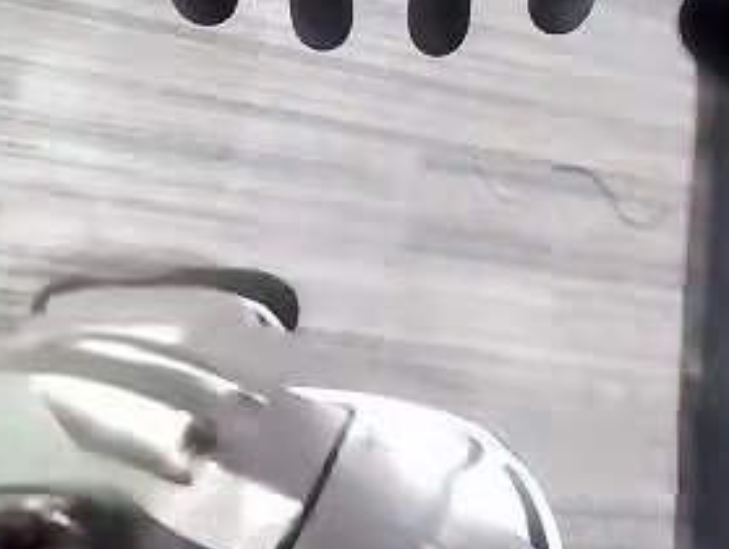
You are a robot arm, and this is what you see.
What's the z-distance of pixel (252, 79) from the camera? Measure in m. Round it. Depth: 0.62 meters.
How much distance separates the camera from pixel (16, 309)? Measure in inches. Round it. Approximately 23 inches.
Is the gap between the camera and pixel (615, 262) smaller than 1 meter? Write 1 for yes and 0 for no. 1
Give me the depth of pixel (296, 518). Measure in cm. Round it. Somewhere near 21 centimeters.
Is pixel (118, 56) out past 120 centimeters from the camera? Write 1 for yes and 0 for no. 0
